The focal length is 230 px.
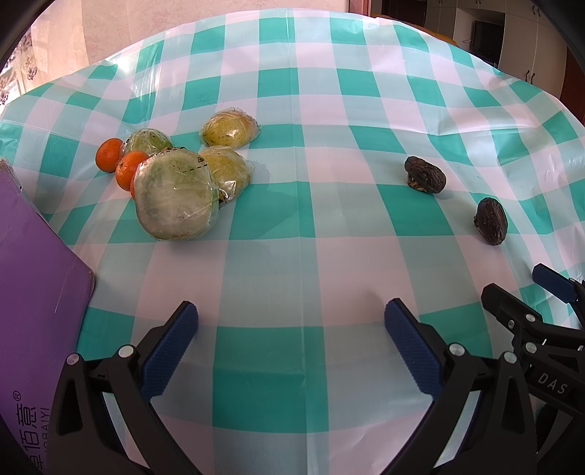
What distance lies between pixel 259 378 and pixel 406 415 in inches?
3.15

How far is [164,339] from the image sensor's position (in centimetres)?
7.4

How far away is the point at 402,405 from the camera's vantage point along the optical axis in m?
0.082

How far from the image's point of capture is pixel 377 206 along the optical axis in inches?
6.45

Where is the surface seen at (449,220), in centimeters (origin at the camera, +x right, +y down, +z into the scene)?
(13.3, -1.7, 15.7)

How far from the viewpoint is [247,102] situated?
0.851 ft

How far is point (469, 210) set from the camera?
16.4cm

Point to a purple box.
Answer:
(33, 288)

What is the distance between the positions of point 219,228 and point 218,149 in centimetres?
6.6

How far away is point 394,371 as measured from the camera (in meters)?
0.094

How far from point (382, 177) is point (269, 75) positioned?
0.226 metres

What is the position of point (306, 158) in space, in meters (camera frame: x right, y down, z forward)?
(0.014, -0.077, 0.202)

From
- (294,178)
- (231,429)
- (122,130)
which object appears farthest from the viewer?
(122,130)

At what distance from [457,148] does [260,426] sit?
0.356 m

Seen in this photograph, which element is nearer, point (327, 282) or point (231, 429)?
point (231, 429)

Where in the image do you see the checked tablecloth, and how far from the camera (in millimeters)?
(292, 238), 146 millimeters

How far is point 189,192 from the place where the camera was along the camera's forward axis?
122 mm

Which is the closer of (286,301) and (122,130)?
(286,301)

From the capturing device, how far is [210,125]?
202 mm
